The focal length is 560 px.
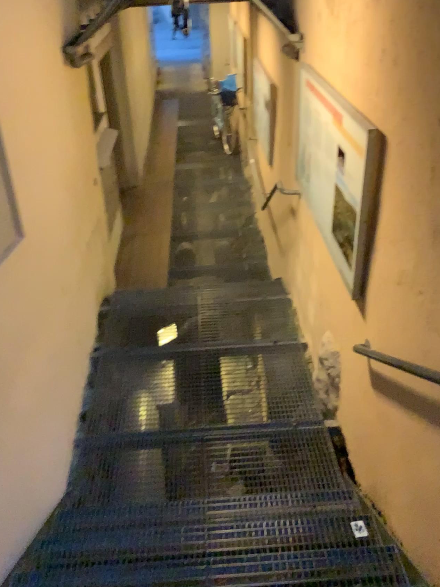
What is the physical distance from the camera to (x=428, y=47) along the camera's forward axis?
6.32ft

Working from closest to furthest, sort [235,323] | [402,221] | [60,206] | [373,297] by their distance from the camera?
[402,221], [373,297], [60,206], [235,323]

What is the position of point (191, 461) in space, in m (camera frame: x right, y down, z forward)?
(-0.18, 1.04, 3.46)

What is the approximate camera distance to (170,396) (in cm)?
401

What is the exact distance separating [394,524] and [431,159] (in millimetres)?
1565

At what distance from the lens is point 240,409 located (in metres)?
3.86

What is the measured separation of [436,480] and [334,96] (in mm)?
2175

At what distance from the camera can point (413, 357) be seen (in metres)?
2.27

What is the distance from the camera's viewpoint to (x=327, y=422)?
373 cm

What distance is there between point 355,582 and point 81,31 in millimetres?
3833

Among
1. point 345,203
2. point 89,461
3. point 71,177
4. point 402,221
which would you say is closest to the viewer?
point 402,221

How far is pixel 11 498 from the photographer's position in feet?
8.71

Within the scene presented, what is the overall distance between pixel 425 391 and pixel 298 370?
2.06 m

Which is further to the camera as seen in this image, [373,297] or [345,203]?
[345,203]

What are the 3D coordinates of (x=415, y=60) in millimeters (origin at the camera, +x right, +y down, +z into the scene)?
(723, -862, 2045)

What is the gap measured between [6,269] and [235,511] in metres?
1.70

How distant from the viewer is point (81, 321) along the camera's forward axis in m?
4.28

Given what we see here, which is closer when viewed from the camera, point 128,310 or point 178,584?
point 178,584

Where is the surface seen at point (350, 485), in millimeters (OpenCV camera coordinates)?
(755, 1112, 3266)

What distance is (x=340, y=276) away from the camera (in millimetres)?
3326

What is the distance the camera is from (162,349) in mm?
4464

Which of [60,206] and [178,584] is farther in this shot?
[60,206]

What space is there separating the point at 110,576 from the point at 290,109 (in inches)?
147
